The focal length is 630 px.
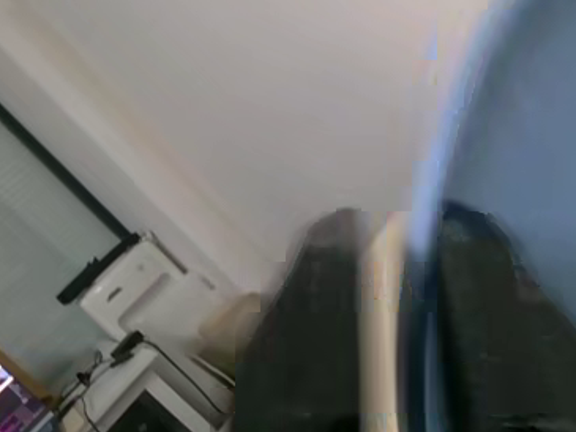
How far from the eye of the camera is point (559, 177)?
111 millimetres

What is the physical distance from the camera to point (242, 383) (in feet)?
0.215

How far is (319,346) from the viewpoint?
67 millimetres

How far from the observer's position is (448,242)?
3.17 inches

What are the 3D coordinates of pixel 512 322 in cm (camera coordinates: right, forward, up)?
(2.5, 6.9, -1.2)

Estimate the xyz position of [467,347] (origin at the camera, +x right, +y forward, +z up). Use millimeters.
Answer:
(20, 68, -15)

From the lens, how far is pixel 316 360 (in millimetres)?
65

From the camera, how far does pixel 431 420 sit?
78mm

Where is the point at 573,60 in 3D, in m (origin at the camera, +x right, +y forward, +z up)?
(0.053, 0.111, 0.029)

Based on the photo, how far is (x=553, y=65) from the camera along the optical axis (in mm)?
108

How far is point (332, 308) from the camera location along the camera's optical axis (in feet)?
0.230

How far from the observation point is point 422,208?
0.087m
